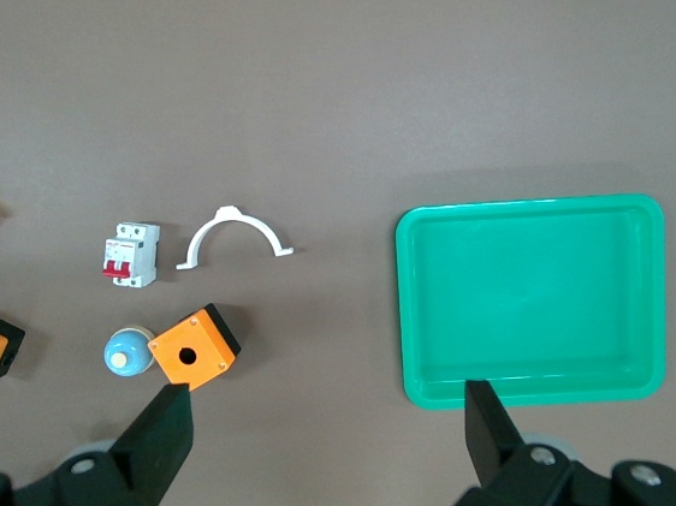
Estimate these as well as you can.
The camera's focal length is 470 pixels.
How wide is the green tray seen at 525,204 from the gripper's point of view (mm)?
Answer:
~334 millimeters
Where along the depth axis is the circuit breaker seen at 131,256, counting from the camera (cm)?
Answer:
~55.3 centimeters
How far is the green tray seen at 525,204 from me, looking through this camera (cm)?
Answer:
~57.8 centimeters
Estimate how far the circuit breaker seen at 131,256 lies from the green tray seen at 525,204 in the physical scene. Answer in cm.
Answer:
~48.3 centimeters
